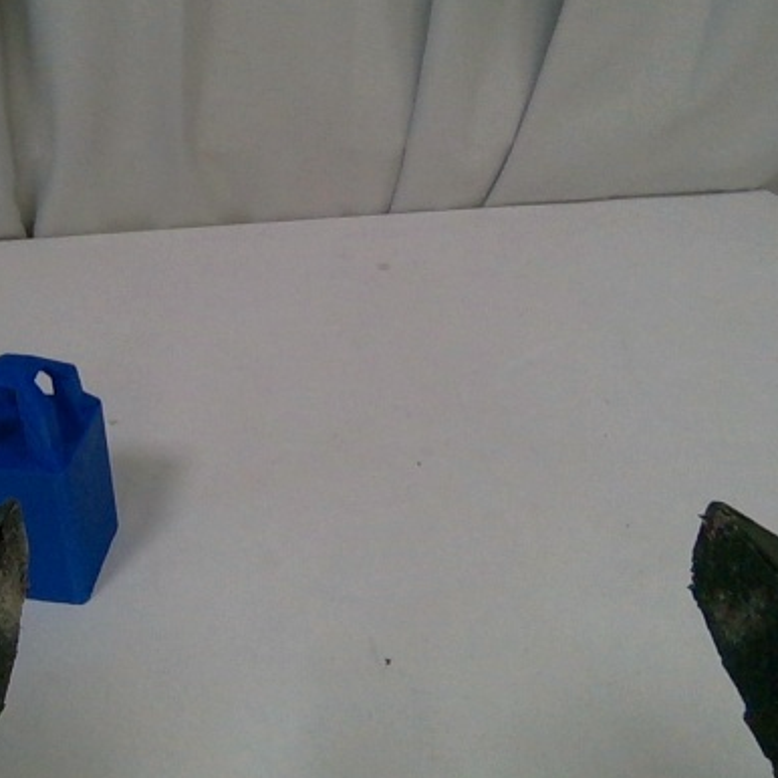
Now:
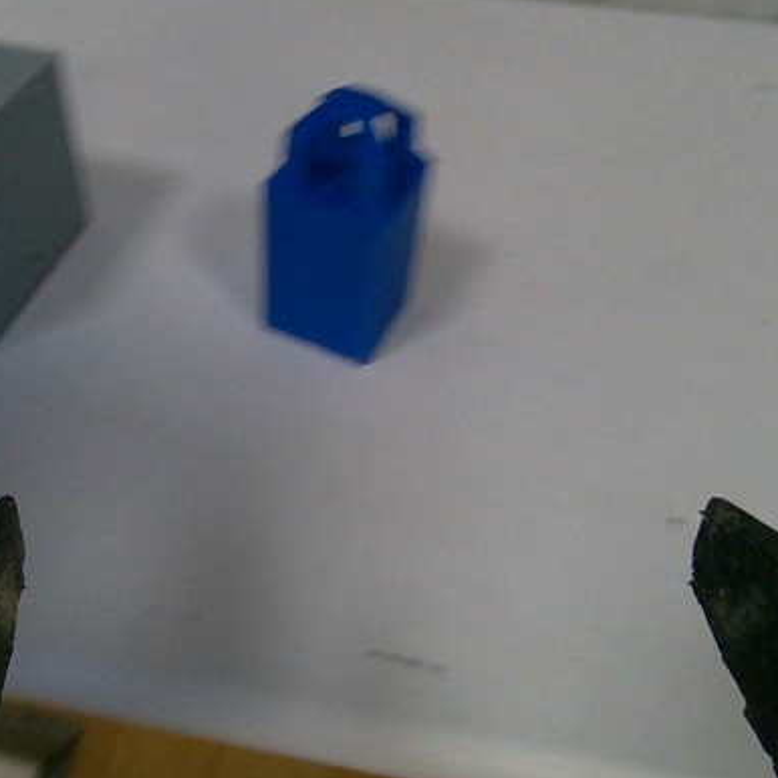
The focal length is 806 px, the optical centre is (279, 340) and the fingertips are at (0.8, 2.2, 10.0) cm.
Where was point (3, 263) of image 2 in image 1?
out of view
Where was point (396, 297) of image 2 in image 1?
[102, 529]
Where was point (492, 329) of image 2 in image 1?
[199, 532]
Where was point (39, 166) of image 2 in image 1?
out of view
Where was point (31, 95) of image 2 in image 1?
out of view
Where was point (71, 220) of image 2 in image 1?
out of view
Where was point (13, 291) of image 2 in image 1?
out of view
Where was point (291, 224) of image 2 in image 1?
out of view
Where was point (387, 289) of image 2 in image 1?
[86, 526]
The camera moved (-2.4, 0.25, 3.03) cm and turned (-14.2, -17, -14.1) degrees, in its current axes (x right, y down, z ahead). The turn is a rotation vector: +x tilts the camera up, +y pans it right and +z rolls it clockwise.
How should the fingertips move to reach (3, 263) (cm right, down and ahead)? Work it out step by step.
Same point in image 1: out of view, so can't triangulate
Depth by eye ~ 29.8 cm
Right of the camera = (x - centre x) * depth / focal length = (3 - 279) * 29.8 / 806 = -10.2 cm
Down from the camera = (y - centre y) * depth / focal length = (263 - 340) * 29.8 / 806 = -2.8 cm
From the fingertips = (right, down, depth) - fingertips = (-10.2, -2.8, 29.8) - (0.8, 2.2, 10.0) = (-11.0, -5.0, 19.8) cm
Would closing now pinch that exact spot? no
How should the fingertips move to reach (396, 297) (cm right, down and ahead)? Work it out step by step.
Same point in image 1: (102, 529)
Lens distortion: small
Without the rotation = (102, 529) rotated by (14.2, 17, 14.1) degrees = (329, 307)
Disparity in x = 329 - 396 = -67 px
Pixels from centre = 329 - 279 = 50 px
Depth = (focal length * move right - pixels from centre * move ahead) / disparity = (806 * (-2.4) - 50 * 3.03) / (-67) = (-1934.4 - 151.5) / (-67) = -2085.9 / (-67) = 31.1 cm
Right of the camera = (x - centre x) * depth / focal length = (396 - 279) * 31.1 / 806 = 4.5 cm
Down from the camera = (y - centre y) * depth / focal length = (297 - 340) * 31.1 / 806 = -1.7 cm
From the fingertips = (right, down, depth) - fingertips = (4.5, -1.7, 31.1) - (0.8, 2.2, 10.0) = (3.7, -3.9, 21.1) cm
Would closing now pinch that exact spot? no
